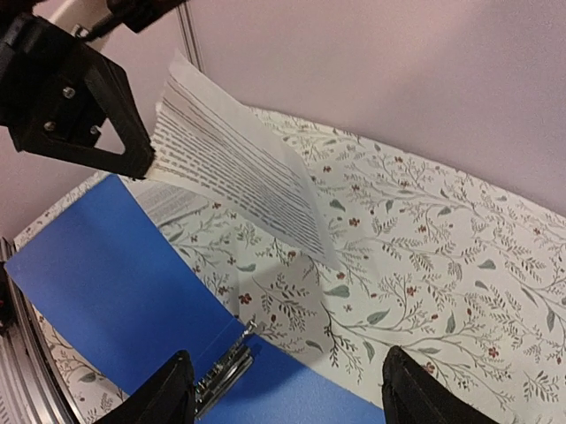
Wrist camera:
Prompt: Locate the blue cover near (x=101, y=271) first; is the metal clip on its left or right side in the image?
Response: Right

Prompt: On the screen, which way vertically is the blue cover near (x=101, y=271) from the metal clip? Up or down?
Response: Up

